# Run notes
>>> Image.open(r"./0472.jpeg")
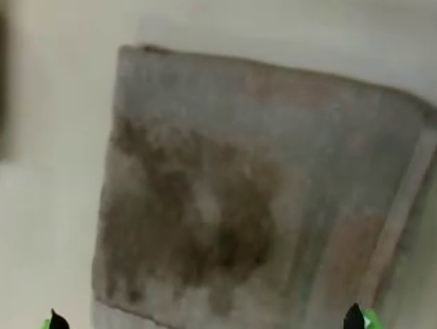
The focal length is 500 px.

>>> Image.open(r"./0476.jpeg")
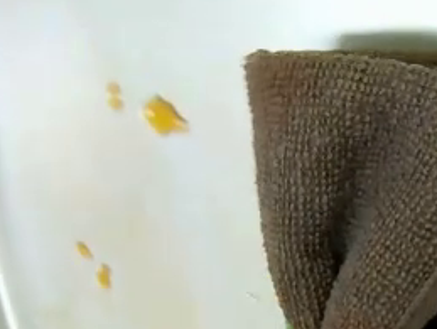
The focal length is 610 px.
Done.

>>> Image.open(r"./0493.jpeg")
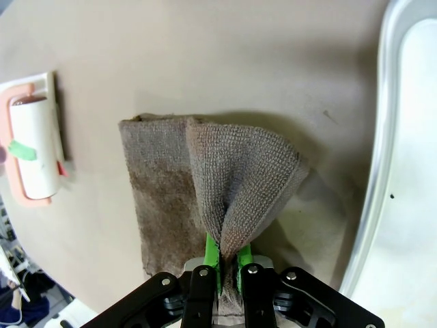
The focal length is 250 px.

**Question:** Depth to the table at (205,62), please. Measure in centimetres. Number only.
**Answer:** 15.0

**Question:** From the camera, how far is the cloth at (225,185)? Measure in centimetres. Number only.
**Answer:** 12.4

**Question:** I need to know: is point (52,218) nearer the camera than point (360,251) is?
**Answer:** no

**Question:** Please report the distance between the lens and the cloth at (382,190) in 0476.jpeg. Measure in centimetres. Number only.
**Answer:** 11.0

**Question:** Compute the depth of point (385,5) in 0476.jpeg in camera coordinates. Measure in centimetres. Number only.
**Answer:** 15.1

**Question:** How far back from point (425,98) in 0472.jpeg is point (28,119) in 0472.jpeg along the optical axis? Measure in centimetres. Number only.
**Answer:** 8.4

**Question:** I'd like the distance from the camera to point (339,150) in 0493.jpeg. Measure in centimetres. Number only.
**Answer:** 13.1

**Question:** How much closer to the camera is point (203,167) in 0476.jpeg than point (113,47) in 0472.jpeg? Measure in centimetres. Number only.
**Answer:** 5.9

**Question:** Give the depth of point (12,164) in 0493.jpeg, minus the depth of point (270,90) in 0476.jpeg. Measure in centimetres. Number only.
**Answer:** 7.9

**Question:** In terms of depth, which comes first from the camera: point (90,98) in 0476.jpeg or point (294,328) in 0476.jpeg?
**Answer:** point (294,328) in 0476.jpeg

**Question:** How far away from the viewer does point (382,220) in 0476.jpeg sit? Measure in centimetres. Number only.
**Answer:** 11.0

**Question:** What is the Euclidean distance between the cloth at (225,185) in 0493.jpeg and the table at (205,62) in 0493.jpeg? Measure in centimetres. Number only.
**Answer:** 8.2

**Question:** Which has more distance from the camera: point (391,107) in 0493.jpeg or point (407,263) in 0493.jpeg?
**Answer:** point (407,263) in 0493.jpeg

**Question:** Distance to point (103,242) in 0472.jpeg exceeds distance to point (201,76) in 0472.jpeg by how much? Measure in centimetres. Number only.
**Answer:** 4.3

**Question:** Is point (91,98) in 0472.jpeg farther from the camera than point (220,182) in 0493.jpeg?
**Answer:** yes

